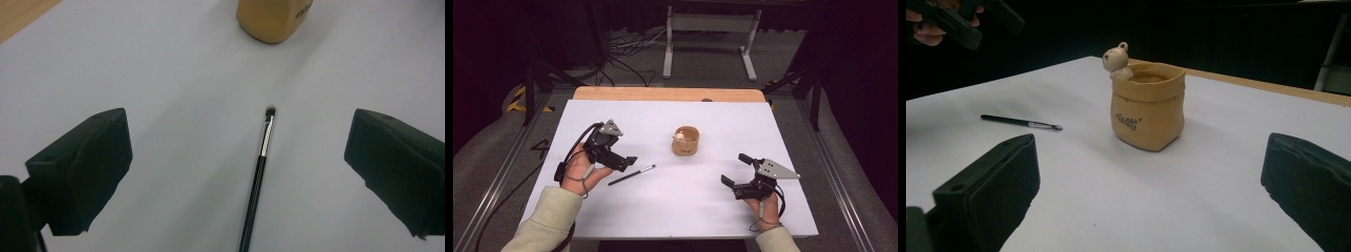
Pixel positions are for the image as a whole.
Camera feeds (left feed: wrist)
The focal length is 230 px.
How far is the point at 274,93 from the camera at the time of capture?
0.230 m

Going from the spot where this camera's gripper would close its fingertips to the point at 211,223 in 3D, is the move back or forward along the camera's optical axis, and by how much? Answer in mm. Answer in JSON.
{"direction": "forward", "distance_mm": 77}

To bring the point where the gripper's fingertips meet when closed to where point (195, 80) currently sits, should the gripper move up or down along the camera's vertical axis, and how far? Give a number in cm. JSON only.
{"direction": "up", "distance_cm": 5.4}

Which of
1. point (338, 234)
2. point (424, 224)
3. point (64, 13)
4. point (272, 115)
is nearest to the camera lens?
point (424, 224)

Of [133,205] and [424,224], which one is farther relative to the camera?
[133,205]

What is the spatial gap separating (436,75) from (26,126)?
420 millimetres

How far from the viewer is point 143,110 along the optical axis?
22.8 cm

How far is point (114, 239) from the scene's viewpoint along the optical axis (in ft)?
0.612

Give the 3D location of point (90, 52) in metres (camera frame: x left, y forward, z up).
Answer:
(0.148, 0.255, 0.082)

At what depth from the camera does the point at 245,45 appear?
0.829 ft

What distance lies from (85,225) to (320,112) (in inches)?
8.41

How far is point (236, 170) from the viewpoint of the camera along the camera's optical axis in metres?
0.204

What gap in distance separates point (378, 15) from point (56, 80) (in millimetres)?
371

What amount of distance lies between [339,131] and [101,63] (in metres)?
0.258

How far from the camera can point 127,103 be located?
0.759 ft

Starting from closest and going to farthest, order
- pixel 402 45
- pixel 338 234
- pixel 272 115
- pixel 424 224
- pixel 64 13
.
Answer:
pixel 424 224 → pixel 338 234 → pixel 272 115 → pixel 402 45 → pixel 64 13

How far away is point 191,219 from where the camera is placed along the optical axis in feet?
0.625

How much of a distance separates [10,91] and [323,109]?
0.325 m

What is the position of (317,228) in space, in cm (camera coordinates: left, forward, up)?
(-7.9, 18.5, -8.4)

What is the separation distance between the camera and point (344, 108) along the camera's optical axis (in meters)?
0.223

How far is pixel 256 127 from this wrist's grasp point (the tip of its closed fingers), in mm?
108

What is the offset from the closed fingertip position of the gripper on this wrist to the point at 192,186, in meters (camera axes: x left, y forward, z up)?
(0.036, 0.088, -0.047)

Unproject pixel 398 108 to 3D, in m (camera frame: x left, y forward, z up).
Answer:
(-0.173, 0.221, 0.016)

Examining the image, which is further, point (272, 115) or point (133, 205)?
point (272, 115)

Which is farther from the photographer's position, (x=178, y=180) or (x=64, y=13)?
(x=64, y=13)

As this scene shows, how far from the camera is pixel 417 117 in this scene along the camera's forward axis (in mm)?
217

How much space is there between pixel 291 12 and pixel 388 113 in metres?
0.136
